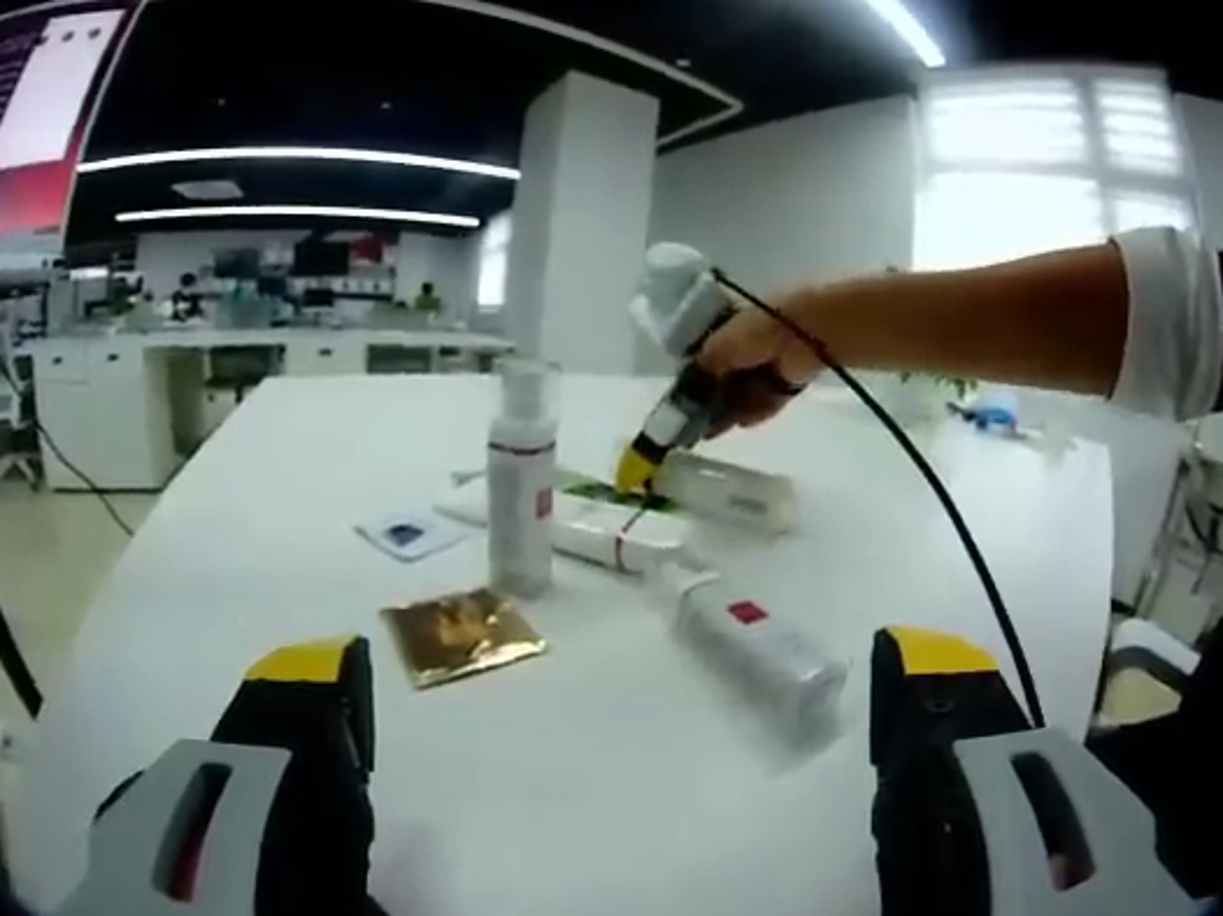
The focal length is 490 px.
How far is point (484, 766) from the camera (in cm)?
13.2
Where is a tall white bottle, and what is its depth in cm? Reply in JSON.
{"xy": [524, 480], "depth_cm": 23.5}
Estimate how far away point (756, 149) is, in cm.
305.9
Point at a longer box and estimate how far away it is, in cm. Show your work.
Position in the image: (738, 494)
Endpoints: (718, 521), (733, 463)
Apparent span = sqrt((733 - 718)**2 + (521 - 463)**2) = 60 px
Actual span ~ 4.7 cm
Depth = focal length * actual span / apparent span = 490 * 4.7 / 60 = 38.4 cm
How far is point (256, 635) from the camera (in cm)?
16.6
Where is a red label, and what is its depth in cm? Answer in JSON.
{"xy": [749, 614], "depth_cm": 19.6}
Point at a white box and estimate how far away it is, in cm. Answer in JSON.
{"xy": [619, 538], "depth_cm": 28.0}
